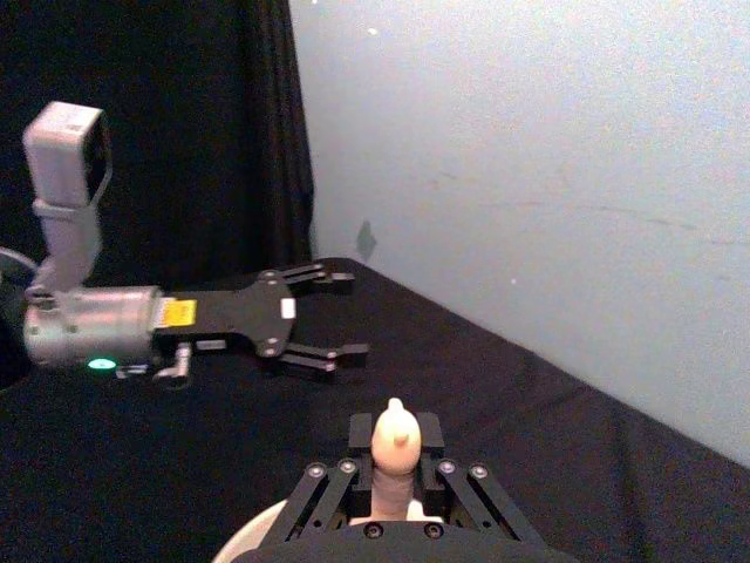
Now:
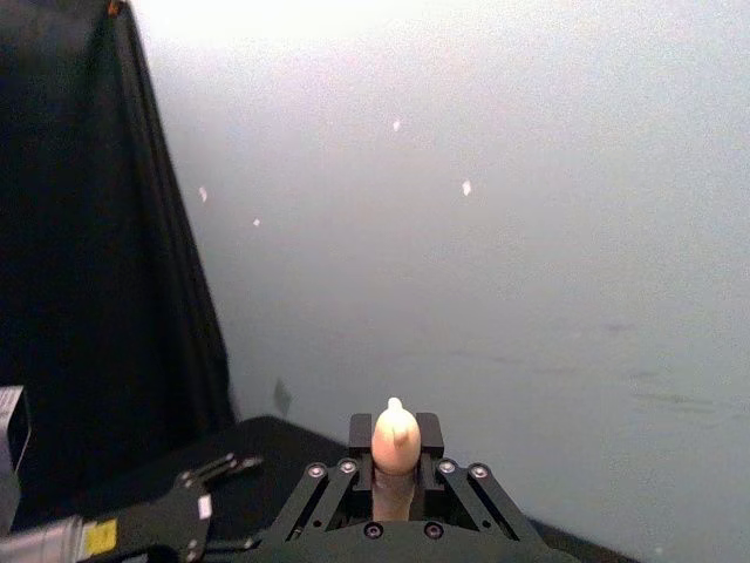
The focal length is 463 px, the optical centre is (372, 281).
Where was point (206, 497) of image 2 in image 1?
[290, 300]
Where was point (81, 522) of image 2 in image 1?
[160, 293]
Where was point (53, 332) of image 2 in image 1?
[147, 128]
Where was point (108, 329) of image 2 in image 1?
[200, 136]
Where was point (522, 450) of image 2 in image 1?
[652, 339]
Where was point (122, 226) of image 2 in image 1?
[223, 23]
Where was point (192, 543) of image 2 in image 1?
[272, 340]
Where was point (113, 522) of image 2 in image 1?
[192, 301]
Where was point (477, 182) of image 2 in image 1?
out of view
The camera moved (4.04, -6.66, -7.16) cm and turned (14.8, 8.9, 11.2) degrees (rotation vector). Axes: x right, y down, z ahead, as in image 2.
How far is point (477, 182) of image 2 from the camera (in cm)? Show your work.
In image 1: out of view, so can't triangulate
Depth ≈ 45.6 cm
